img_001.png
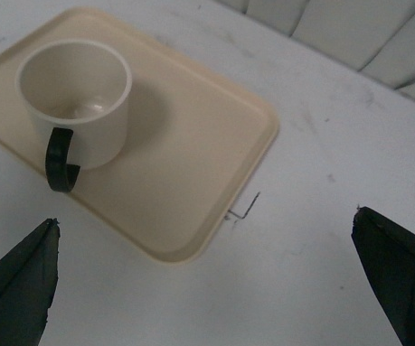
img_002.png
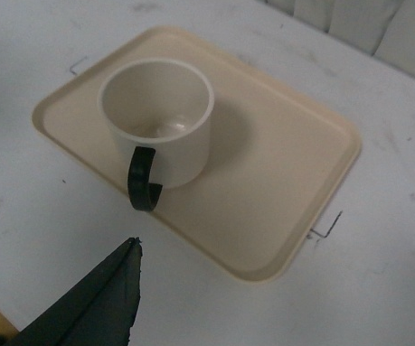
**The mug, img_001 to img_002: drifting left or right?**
right

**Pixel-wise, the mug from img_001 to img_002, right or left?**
right

